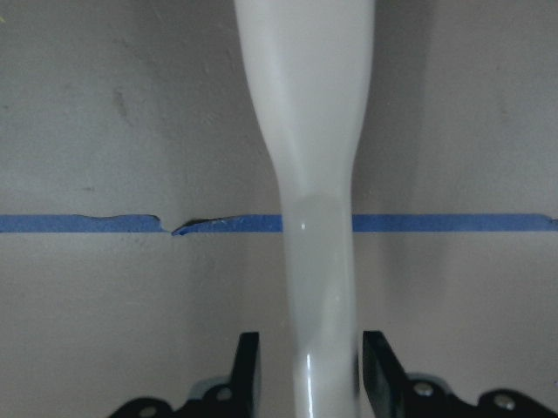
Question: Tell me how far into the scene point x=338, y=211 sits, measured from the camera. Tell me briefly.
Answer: 12.9 cm from the camera.

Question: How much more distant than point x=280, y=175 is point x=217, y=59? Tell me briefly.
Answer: Roughly 3.3 cm.

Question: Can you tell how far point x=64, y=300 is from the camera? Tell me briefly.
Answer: I'd say 22.1 cm.

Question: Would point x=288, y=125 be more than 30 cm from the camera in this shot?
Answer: No

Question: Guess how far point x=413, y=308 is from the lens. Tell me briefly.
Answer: About 22.3 cm from the camera.

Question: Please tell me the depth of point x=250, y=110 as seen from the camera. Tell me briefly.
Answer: That's 17.3 cm.

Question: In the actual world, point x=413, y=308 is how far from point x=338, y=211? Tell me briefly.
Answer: About 12.2 cm apart.

